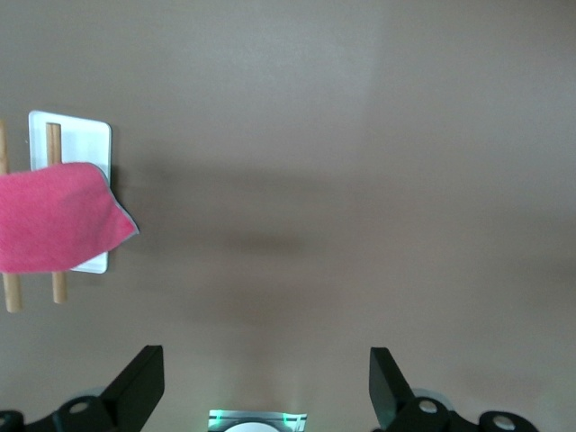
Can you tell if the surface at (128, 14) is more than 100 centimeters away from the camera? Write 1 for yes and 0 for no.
0
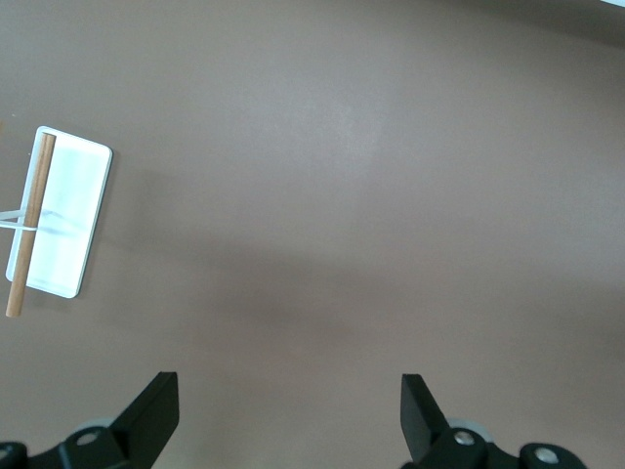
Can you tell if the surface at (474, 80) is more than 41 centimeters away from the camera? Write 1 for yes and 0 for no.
1
